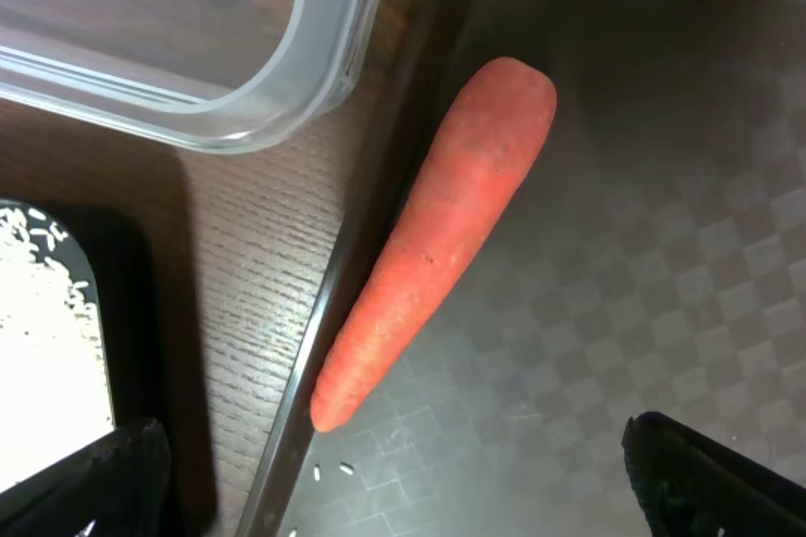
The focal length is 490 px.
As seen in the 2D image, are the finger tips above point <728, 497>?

Yes.

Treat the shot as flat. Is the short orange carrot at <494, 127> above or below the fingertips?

The short orange carrot at <494, 127> appears above the fingertips in the shot.

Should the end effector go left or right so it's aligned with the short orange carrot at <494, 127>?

For the short orange carrot at <494, 127>, it's right.

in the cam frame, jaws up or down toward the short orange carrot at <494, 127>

Should be up.

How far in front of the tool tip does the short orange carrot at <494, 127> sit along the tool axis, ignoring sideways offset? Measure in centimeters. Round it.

Close to 7 centimetres.

